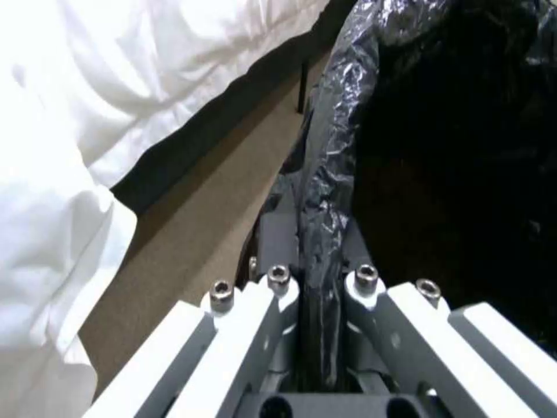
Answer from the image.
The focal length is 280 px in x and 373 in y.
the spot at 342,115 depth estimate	11 cm.
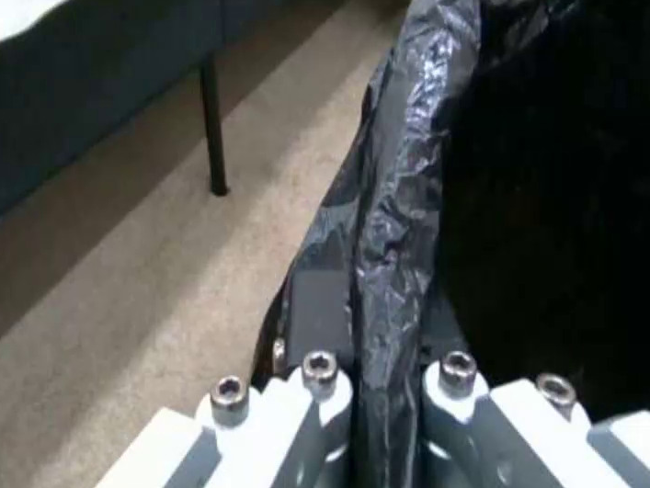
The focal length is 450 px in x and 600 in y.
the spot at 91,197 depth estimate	70 cm.
